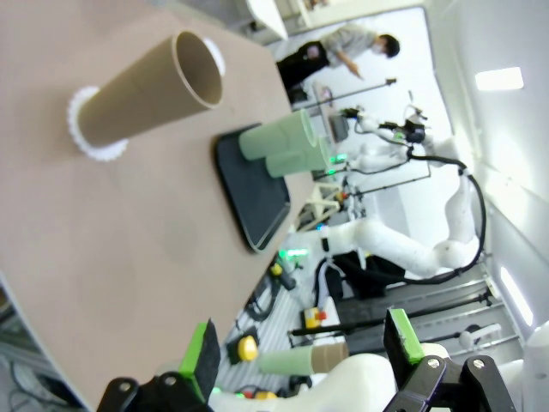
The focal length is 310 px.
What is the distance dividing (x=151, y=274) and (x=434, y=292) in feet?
14.001

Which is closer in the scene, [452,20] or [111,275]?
[111,275]

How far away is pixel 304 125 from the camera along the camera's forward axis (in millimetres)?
636

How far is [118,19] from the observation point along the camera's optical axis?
377 mm

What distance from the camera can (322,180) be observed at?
2.832 m

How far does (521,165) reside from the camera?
8.304ft

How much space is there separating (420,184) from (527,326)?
227.2 cm

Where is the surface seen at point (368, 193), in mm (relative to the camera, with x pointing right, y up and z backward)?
(942, 174, -3052)

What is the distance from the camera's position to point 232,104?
28.01 inches

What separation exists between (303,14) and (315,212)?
248.8 cm

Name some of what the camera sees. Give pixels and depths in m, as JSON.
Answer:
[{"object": "tray", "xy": [257, 202], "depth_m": 0.729}, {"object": "tan cup", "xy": [146, 98], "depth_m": 0.260}]

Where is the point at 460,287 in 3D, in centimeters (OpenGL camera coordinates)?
(259.8, -108.2, -375.8)

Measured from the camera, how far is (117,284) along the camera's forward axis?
12.60 inches

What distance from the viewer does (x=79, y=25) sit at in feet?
0.997

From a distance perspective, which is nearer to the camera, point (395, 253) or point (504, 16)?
point (395, 253)

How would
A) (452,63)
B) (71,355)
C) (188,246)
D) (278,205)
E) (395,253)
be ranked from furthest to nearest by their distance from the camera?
(452,63)
(395,253)
(278,205)
(188,246)
(71,355)

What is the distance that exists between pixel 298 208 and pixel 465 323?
11.764 feet

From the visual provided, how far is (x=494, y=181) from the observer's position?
3295 mm
